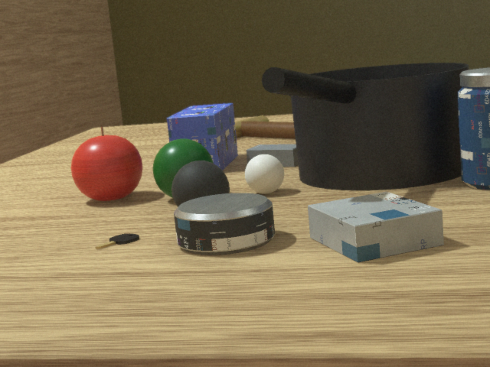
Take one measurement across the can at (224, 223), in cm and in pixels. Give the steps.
True size: about 8.3 cm
Endpoints: (175, 229), (273, 218)
Size in the image = sqrt((273 - 175)^2 + (229 - 218)^2) = 99 px
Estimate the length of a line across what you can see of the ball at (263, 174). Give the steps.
True size: about 4.1 cm
Endpoints: (245, 174), (283, 174)
Size in the image = 283 - 245 = 38 px
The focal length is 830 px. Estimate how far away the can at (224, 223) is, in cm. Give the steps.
Depth = focal length * true size / size in the image = 830 * 8.3 / 99 = 69.6 cm
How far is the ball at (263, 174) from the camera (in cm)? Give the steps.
Depth = focal length * true size / size in the image = 830 * 4.1 / 38 = 89.6 cm
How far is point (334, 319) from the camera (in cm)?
51.8
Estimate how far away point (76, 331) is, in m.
0.54
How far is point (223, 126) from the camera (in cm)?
108.1
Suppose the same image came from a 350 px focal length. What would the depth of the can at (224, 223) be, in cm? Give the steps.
Depth = focal length * true size / size in the image = 350 * 8.3 / 99 = 29.3 cm
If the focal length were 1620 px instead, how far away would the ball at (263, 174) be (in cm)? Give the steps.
Depth = focal length * true size / size in the image = 1620 * 4.1 / 38 = 174.8 cm
